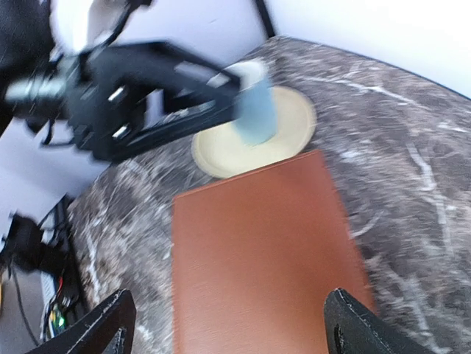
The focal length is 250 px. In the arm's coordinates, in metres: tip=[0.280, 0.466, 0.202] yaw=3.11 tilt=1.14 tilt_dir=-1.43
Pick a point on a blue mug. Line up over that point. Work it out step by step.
Blue mug: at (255, 122)
Going straight down, the gripper lands at: (276, 322)
Error right in the image ≈ -0.006 m
Error up in the image ≈ 0.259 m
Image right, in the arm's axes = (cos(yaw), sin(yaw)) = (cos(3.11), sin(3.11)) = (-1.000, 0.032)
Image up, in the arm's axes = (-sin(yaw), cos(yaw)) = (-0.032, -1.000)
Move = error right × image right + error up × image up = -0.006 × (-1.000, 0.032) + 0.259 × (-0.032, -1.000) = (-0.002, -0.259) m
New position = tip + move = (0.280, 0.466) + (-0.002, -0.259) = (0.278, 0.207) m
Length of the move = √((-0.002)² + (-0.259)²) = 0.259 m
Already lined up (within 0.02 m)? 0.259 ≥ 0.02, so no
